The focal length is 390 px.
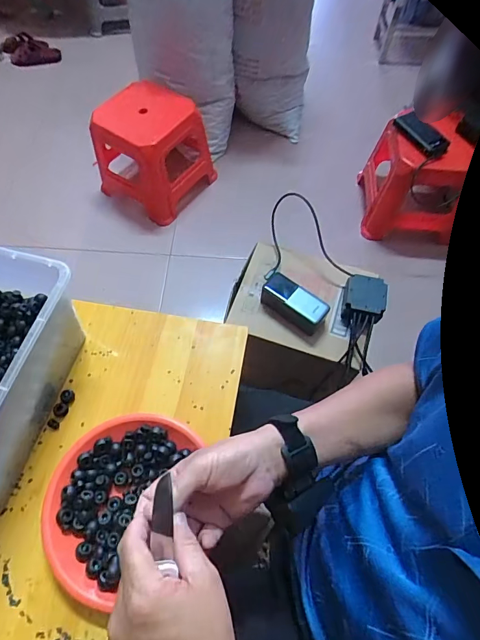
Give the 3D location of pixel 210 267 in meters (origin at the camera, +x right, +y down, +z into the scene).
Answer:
(-0.090, -0.160, 1.197)

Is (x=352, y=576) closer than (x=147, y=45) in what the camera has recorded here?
Yes

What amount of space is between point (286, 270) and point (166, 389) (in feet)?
1.264

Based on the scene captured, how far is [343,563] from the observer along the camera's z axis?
365 millimetres

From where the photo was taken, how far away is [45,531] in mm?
427

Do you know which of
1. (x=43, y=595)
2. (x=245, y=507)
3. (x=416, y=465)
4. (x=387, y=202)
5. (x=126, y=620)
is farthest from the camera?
(x=387, y=202)

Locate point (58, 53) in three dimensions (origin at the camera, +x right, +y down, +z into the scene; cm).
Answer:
(-68.3, -100.0, 147.0)

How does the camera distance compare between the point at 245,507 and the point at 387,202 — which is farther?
the point at 387,202

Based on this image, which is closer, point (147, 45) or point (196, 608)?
point (196, 608)

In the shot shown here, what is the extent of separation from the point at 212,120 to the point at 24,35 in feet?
2.777

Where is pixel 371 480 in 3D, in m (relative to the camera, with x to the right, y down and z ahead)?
(0.131, 0.160, 0.391)

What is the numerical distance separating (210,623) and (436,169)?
108.8cm

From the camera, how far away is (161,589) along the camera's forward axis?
280 millimetres

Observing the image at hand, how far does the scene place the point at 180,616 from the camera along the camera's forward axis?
0.889ft

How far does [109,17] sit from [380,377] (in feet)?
5.744

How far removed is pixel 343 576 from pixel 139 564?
189mm

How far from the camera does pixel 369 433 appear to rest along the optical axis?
420 mm

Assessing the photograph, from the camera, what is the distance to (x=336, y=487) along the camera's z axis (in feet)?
1.449

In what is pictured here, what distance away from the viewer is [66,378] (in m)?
0.530

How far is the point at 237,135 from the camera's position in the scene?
131.4 centimetres

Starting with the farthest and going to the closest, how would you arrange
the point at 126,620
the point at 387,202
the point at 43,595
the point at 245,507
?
the point at 387,202 → the point at 43,595 → the point at 245,507 → the point at 126,620

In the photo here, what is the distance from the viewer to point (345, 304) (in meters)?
0.739

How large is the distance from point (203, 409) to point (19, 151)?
162.2 centimetres
